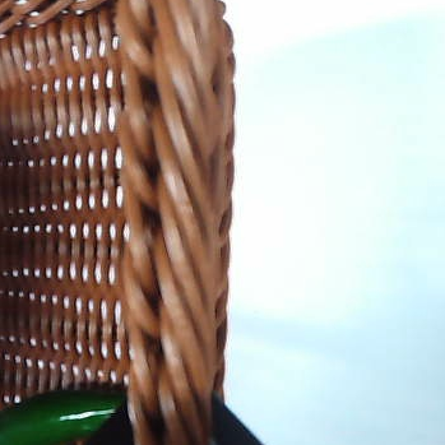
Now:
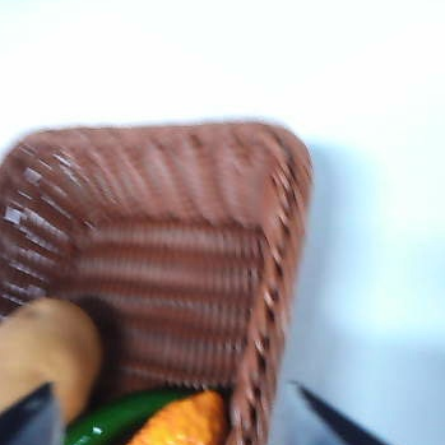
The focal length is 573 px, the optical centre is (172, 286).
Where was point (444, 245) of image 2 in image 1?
out of view
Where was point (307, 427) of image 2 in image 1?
moved
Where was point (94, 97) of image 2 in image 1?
hidden
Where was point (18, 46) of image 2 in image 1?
hidden
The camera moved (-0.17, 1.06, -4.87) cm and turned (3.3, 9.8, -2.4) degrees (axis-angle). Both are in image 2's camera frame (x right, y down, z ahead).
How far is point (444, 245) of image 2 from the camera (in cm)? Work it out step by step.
Same point in image 1: out of view, so can't triangulate
Depth by eye ≈ 29.3 cm
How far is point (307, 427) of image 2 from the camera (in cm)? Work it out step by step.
Same point in image 1: it moved, so can't triangulate
Depth by eye ≈ 10.0 cm
